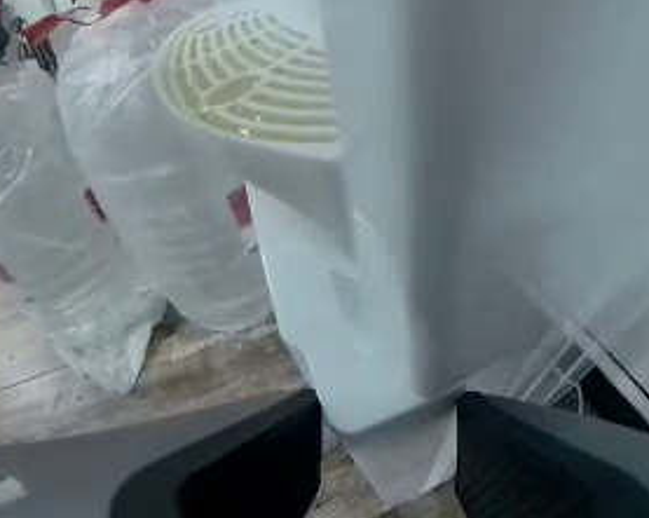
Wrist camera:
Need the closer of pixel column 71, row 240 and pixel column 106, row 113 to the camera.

pixel column 106, row 113

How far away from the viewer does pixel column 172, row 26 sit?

28.6 centimeters

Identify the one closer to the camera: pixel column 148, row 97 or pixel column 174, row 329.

pixel column 148, row 97

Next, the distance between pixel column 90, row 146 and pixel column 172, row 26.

14.4 centimeters

